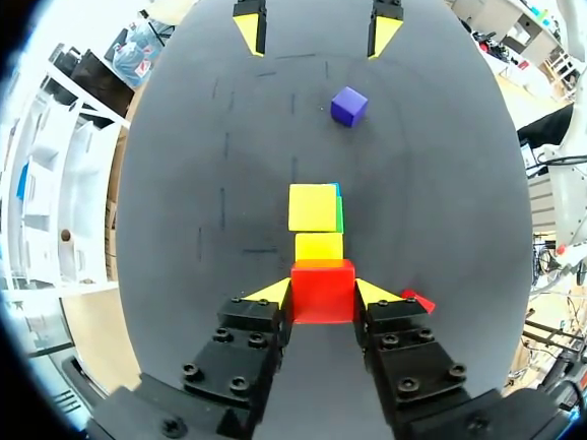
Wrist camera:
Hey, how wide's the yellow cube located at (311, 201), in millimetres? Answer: It measures about 31 mm.
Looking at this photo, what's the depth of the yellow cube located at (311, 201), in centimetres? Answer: Close to 14 cm.
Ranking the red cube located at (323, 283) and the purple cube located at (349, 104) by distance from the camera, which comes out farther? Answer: The purple cube.
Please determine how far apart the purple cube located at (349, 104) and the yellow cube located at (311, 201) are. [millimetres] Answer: Somewhere around 136 mm.
